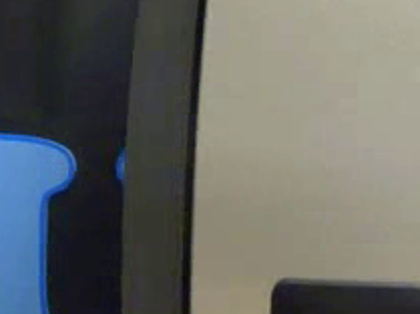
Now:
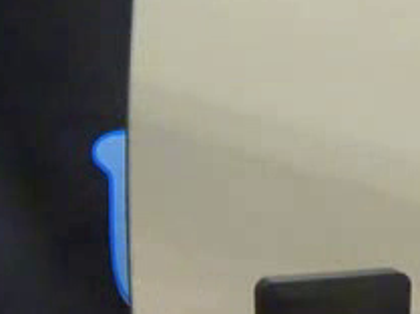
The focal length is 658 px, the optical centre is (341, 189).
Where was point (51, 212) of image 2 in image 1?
out of view
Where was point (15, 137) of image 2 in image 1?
out of view
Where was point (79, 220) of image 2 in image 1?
out of view
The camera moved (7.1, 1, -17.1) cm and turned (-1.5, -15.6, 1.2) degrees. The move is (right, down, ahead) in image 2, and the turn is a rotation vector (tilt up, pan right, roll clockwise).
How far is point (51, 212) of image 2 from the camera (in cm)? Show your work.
Same point in image 1: out of view, so can't triangulate
Estimated depth ≈ 81.6 cm
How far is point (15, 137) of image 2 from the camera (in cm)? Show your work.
Same point in image 1: out of view, so can't triangulate
Estimated depth ≈ 81.5 cm
